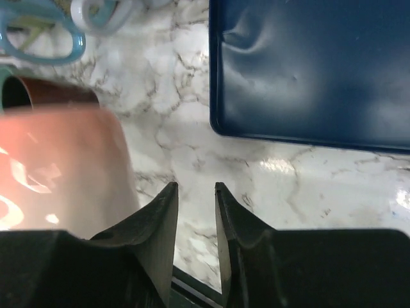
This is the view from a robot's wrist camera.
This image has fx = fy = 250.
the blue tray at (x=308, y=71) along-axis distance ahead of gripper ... 0.09 metres.
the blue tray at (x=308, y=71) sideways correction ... Right by 0.08 metres.
